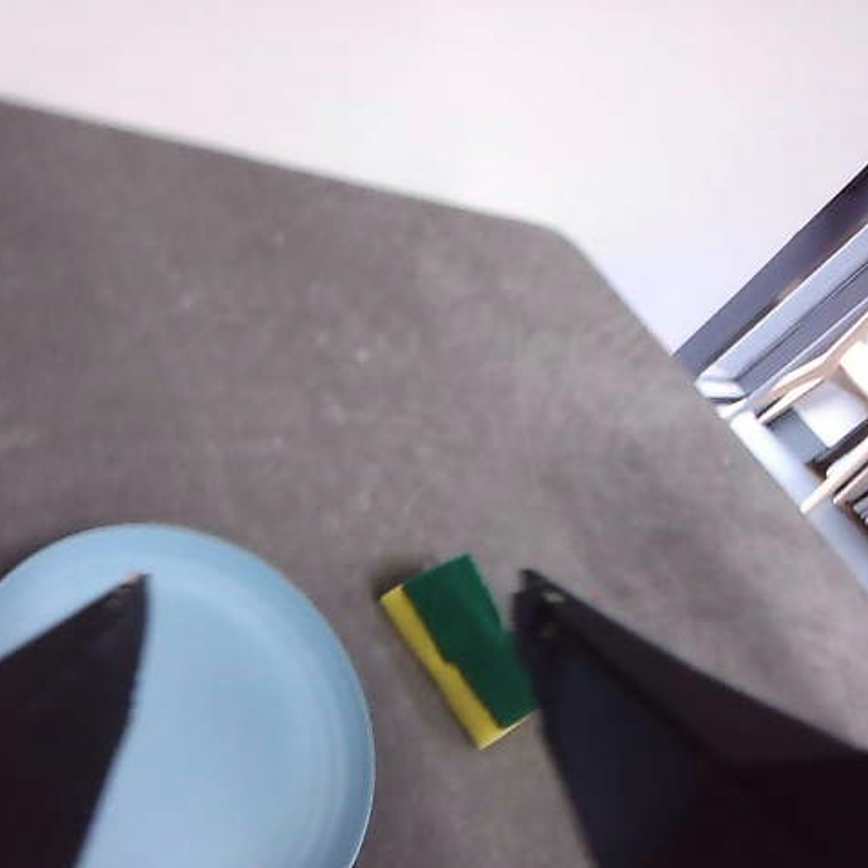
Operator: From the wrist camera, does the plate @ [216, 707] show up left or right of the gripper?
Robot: The answer is left.
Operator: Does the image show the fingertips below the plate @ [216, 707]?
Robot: No.
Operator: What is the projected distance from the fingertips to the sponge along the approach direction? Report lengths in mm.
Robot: 298 mm from the fingertips.
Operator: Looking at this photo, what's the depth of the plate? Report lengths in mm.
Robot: 402 mm, roughly.
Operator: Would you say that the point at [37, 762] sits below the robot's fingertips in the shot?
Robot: Yes.
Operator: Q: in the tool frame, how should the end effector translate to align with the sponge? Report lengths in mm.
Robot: 77 mm to the right and 218 mm down.
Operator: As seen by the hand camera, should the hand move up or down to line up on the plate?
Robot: Shift down, then it points at the plate.
